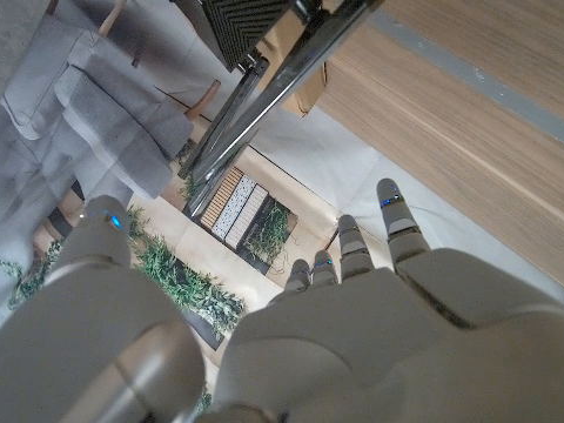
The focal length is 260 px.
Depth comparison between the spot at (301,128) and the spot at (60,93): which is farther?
the spot at (60,93)
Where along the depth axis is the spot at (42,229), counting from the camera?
approximately 23.1 inches
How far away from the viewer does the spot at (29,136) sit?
approximately 27.5 inches
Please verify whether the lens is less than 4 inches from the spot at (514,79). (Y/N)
N
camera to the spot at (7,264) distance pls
approximately 24.7 inches
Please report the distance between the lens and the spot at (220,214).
approximately 20.9 inches
